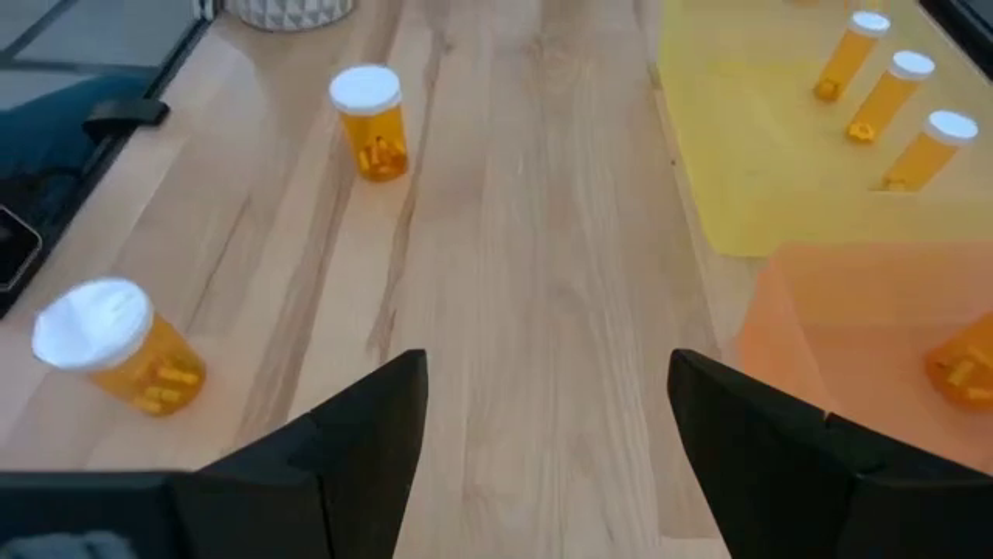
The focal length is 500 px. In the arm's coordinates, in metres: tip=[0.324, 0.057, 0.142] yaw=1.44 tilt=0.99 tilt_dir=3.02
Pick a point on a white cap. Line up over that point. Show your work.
White cap: at (95, 325)
Where the gripper would land: (527, 519)
Gap right in the image ≈ -0.188 m
Gap up in the image ≈ 0.064 m
Image right, in the arm's axes = (cos(yaw), sin(yaw)) = (cos(1.44), sin(1.44)) = (0.130, 0.991)
Image up, in the arm's axes = (-sin(yaw), cos(yaw)) = (-0.991, 0.130)
Move = gap right × image right + gap up × image up = -0.188 × (0.130, 0.991) + 0.064 × (-0.991, 0.130) = (-0.088, -0.178) m
Goal = tip + move = (0.324, 0.057) + (-0.088, -0.178) = (0.236, -0.121) m
Length of the move = √((-0.088)² + (-0.178)²) = 0.199 m
Lined up to begin with (within 0.02 m)? 0.199 ≥ 0.02, so no
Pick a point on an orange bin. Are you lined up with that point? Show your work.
Orange bin: at (866, 311)
Where the gripper would land: (527, 519)
Gap right in the image ≈ 0.198 m
Gap up in the image ≈ 0.108 m
Image right, in the arm's axes = (cos(yaw), sin(yaw)) = (cos(1.44), sin(1.44)) = (0.130, 0.991)
Image up, in the arm's axes = (-sin(yaw), cos(yaw)) = (-0.991, 0.130)
Move = gap right × image right + gap up × image up = 0.198 × (0.130, 0.991) + 0.108 × (-0.991, 0.130) = (-0.081, 0.210) m
Goal = tip + move = (0.324, 0.057) + (-0.081, 0.210) = (0.243, 0.267) m
Length of the move = √((-0.081)² + 0.210²) = 0.225 m
Lined up (within 0.02 m)? 0.225 ≥ 0.02, so no
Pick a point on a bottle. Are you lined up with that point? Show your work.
Bottle: at (363, 90)
Where the gripper would land: (527, 519)
Gap right in the image ≈ -0.098 m
Gap up in the image ≈ 0.235 m
Image right, in the arm's axes = (cos(yaw), sin(yaw)) = (cos(1.44), sin(1.44)) = (0.130, 0.991)
Image up, in the arm's axes = (-sin(yaw), cos(yaw)) = (-0.991, 0.130)
Move = gap right × image right + gap up × image up = -0.098 × (0.130, 0.991) + 0.235 × (-0.991, 0.130) = (-0.246, -0.067) m
Goal = tip + move = (0.324, 0.057) + (-0.246, -0.067) = (0.078, -0.010) m
Length of the move = √((-0.246)² + (-0.067)²) = 0.255 m
Lined up (within 0.02 m)? 0.255 ≥ 0.02, so no
